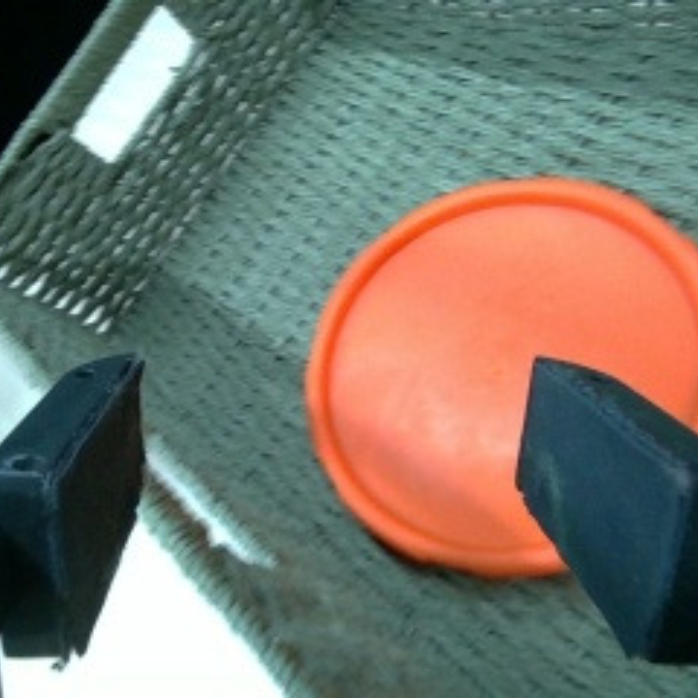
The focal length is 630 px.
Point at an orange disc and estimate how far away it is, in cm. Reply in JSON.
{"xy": [533, 269], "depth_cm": 23.6}
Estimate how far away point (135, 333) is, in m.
0.375
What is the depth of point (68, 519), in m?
0.069
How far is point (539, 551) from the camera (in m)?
0.201
